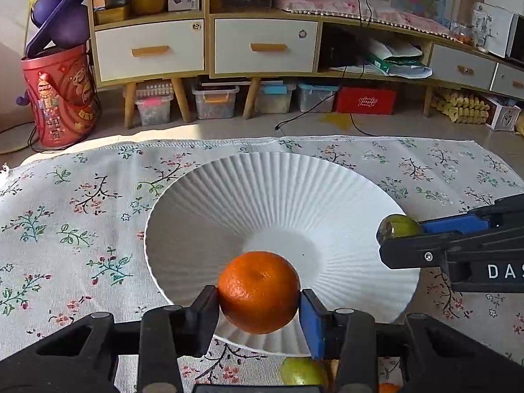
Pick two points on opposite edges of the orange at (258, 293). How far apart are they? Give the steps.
Actual span ≈ 3.8 cm
Opposite edges: (258, 251), (258, 333)
Apparent span = 333 - 251 = 82 px
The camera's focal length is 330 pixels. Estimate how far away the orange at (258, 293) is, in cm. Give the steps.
Depth = focal length · actual span / apparent span = 330 · 3.8 / 82 = 15.3 cm
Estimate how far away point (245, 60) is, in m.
1.035
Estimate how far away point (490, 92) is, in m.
1.316
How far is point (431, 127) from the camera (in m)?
1.319
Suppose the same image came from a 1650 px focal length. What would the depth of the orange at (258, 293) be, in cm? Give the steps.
Depth = focal length · actual span / apparent span = 1650 · 3.8 / 82 = 76.5 cm
